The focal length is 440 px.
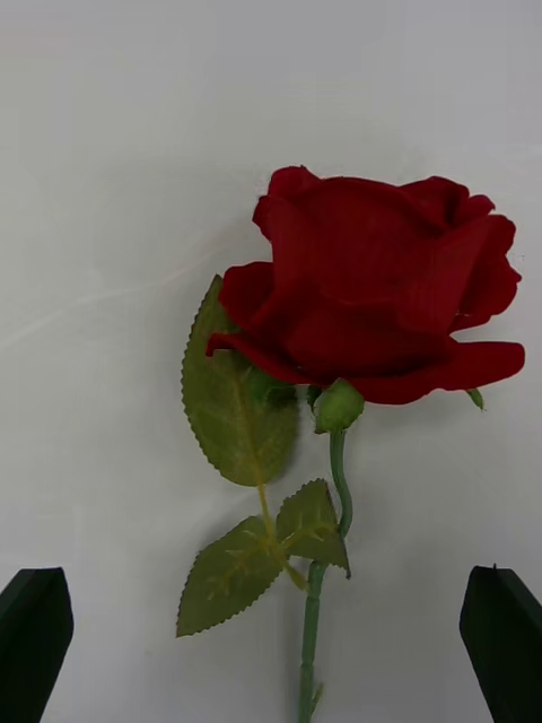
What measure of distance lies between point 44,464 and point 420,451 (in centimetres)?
15.0

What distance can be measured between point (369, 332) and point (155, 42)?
0.141 m

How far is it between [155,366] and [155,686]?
130mm

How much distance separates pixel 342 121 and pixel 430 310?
10.5cm

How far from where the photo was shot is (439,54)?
177 millimetres

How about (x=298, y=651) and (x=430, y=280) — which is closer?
(x=430, y=280)

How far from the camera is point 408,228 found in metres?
0.108

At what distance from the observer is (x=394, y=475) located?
7.27 inches

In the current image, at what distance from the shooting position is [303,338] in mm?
119

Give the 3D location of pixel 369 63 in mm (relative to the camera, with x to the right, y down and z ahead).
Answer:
(40, -119, 174)

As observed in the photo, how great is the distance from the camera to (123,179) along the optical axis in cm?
16.5

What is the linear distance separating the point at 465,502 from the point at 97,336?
0.166 meters

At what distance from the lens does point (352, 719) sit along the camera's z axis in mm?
188

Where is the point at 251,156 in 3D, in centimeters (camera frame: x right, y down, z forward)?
(-0.7, -7.9, 17.1)

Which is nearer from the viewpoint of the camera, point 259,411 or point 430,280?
point 430,280

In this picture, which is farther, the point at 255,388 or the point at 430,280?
the point at 255,388

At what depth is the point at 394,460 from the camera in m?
0.184

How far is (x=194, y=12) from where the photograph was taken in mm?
165

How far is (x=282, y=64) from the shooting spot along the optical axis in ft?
0.558

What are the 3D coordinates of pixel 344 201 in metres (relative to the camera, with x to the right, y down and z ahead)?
(0.019, -0.039, 0.109)

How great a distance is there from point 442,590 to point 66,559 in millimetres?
156
